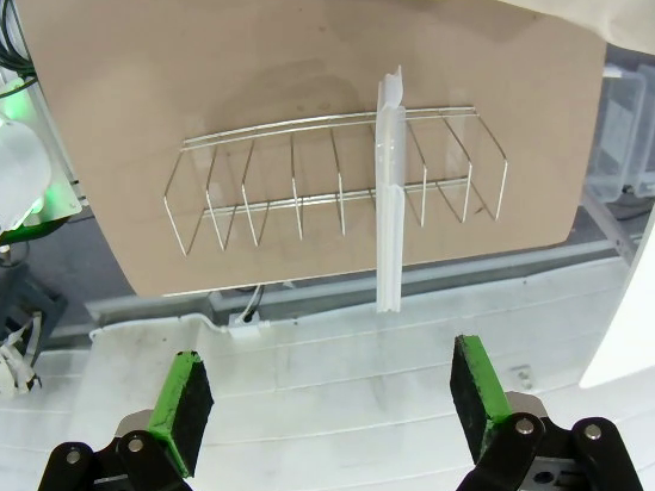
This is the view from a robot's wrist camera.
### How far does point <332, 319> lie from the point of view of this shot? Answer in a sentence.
It's roughly 1.80 meters from the lens.

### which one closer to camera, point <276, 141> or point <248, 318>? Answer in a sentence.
It looks like point <276, 141> is nearer.

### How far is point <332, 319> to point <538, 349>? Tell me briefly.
Looks like 0.85 meters.

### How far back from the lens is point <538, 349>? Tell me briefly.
About 1.51 meters from the camera.

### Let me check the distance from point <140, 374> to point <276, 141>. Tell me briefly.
Just about 1.59 meters.

